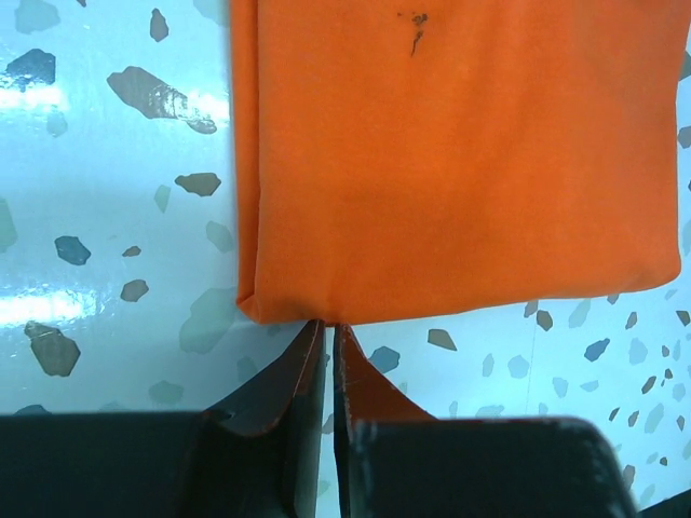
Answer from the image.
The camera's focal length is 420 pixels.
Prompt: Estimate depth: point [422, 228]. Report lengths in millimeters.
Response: The depth is 159 mm.

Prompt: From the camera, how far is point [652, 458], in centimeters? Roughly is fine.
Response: 27 cm, roughly.

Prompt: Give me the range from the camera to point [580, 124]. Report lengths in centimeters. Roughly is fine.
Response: The camera is 18 cm from point [580, 124].

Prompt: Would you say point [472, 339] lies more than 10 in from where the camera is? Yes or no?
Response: no

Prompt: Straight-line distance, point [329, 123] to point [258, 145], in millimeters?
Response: Estimated: 25 mm.

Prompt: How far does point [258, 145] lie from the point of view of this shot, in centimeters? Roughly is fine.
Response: Maybe 14 cm.

